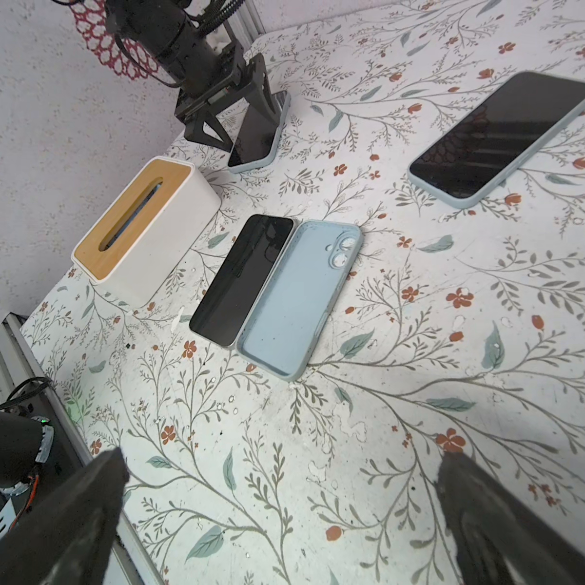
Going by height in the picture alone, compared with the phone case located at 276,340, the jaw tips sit lower.
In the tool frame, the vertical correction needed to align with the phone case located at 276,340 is 9 centimetres down.
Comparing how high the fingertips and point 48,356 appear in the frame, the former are lower.
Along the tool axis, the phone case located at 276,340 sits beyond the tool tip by 19 centimetres.
